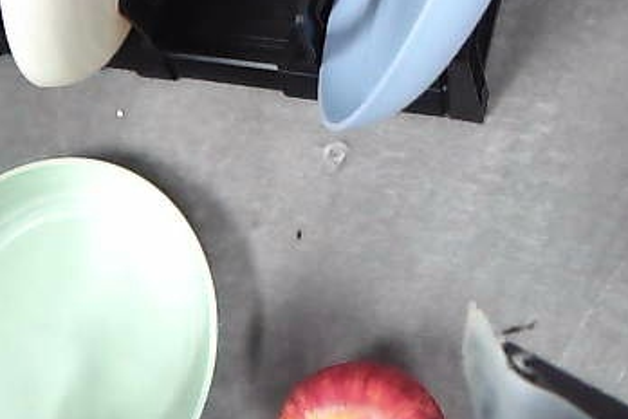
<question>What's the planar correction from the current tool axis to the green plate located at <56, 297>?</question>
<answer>0.079 meters left, then 0.145 meters down</answer>
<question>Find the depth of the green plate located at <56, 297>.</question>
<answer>0.448 meters</answer>
